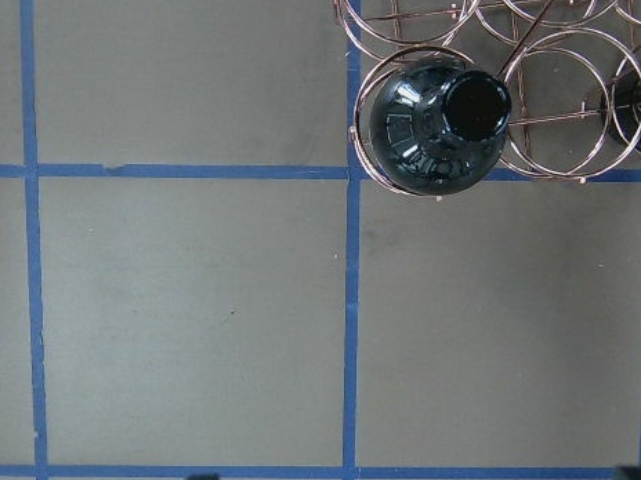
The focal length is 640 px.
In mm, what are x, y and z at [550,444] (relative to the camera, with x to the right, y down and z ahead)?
(184, 164, 497)

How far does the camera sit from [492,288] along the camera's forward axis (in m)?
0.488

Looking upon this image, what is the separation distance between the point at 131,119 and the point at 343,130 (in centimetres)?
15.9

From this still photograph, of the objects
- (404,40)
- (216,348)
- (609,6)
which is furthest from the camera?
(216,348)

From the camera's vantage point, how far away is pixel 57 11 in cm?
48.9

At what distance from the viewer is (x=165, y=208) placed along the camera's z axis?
49.9 centimetres

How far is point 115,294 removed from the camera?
20.01 inches

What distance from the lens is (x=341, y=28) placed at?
47.9 centimetres

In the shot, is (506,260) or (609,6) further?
(506,260)

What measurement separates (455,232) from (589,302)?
119mm

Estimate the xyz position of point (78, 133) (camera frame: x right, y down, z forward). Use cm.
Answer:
(-18.2, -8.1, 49.7)

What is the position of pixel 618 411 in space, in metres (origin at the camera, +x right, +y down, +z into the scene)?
(0.237, 0.137, 0.491)

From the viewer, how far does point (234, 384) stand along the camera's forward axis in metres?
0.509

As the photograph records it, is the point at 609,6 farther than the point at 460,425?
No

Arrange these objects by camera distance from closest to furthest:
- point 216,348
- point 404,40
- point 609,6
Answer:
point 609,6
point 404,40
point 216,348

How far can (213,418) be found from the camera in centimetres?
51.3

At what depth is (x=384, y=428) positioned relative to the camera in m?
0.505

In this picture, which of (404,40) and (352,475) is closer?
(404,40)

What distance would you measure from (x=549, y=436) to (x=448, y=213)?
198mm

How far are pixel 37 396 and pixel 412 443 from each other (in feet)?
0.979

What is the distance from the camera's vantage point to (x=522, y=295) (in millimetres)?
487

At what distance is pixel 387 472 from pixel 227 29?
36.6cm

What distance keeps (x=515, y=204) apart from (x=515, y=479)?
0.221m
